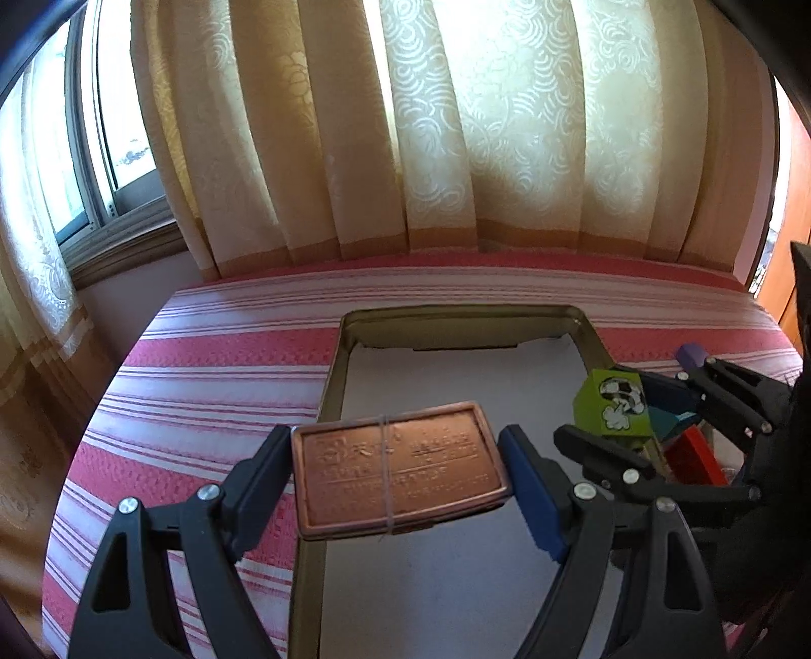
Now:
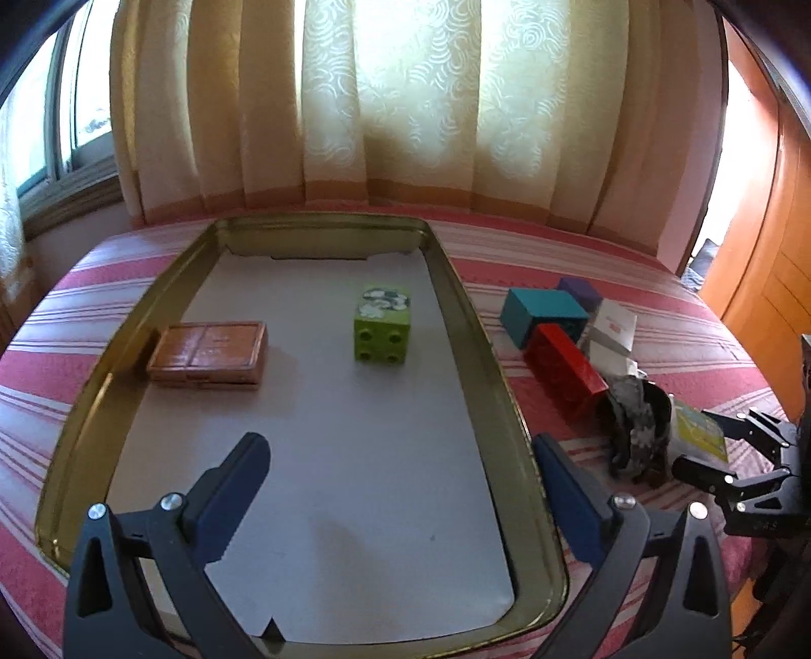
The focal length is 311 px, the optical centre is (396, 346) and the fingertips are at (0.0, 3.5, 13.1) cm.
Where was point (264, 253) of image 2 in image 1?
[404, 344]
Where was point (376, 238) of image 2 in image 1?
[527, 325]
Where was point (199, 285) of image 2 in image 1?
[343, 391]
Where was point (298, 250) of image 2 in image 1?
[443, 340]
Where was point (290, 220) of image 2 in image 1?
[435, 310]
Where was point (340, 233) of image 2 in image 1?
[489, 322]
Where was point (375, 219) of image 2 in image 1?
[526, 305]
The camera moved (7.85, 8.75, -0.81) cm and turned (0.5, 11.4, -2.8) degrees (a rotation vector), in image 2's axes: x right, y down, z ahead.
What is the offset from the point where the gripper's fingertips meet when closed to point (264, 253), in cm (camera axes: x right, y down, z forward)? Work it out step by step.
Match in image 1: (404, 344)
Lens distortion: too large to triangulate
Depth by eye ≈ 26.2 cm
Right of the camera ≈ -12.3 cm
Down from the camera ≈ -8.7 cm
From the fingertips = (right, down, depth) - fingertips = (-12.3, -8.7, 26.2) - (0.0, 3.5, 13.1) = (-12.3, -12.2, 13.1) cm
Between the fingers? no
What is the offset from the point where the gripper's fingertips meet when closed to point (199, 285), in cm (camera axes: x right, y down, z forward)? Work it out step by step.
Match in image 1: (343, 391)
Lens distortion: too large to triangulate
Depth by eye ≈ 21.6 cm
Right of the camera ≈ -16.3 cm
Down from the camera ≈ -5.1 cm
From the fingertips = (right, down, depth) - fingertips = (-16.3, -5.1, 21.6) - (0.0, 3.5, 13.1) = (-16.3, -8.6, 8.5) cm
Between the fingers? no
